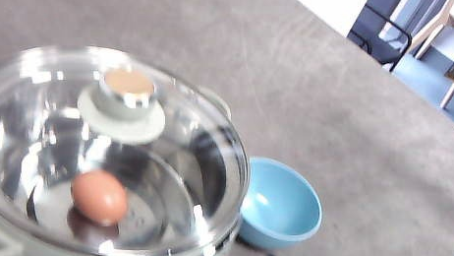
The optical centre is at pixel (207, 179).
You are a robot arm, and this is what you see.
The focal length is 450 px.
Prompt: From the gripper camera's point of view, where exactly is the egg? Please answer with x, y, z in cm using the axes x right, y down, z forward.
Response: (-10.5, 1.4, 42.8)

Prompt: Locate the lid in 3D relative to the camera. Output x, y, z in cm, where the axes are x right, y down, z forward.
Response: (-14.9, -6.4, 44.2)

